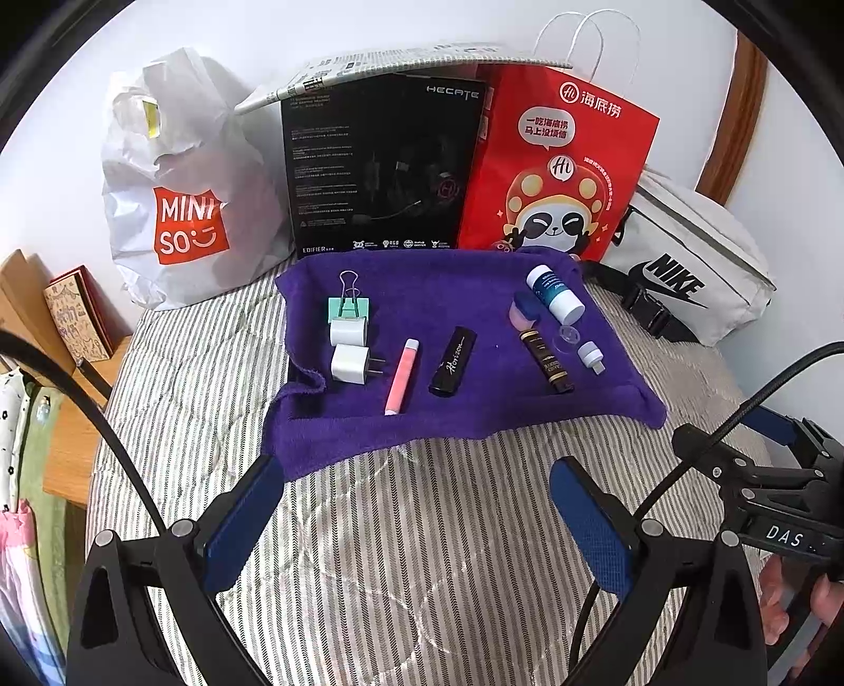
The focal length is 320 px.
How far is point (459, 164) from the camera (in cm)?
31.3
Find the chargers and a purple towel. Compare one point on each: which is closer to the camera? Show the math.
Chargers: at (347, 363), depth ≈ 26.5 cm
Purple towel: at (449, 295), depth ≈ 36.0 cm
Compare the depths: 26.5 < 36.0
Closer to the camera: chargers
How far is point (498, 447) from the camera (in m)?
0.26
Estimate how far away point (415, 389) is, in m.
0.29
